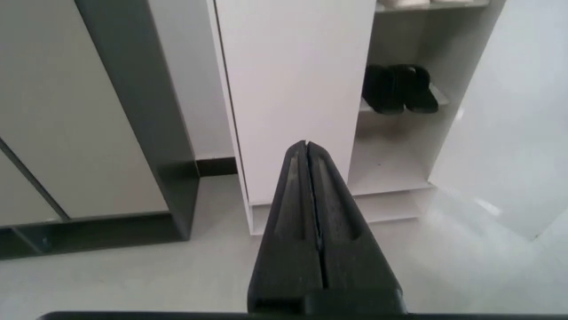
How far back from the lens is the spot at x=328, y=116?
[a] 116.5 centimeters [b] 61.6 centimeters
b
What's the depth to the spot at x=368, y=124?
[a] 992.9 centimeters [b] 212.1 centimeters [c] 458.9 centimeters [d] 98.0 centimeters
d
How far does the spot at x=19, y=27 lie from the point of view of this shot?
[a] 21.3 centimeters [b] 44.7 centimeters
b
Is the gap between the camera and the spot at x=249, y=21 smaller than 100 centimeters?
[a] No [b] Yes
b
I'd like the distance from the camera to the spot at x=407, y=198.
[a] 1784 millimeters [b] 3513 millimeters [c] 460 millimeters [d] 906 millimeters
d
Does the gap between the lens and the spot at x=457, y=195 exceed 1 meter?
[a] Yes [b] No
b
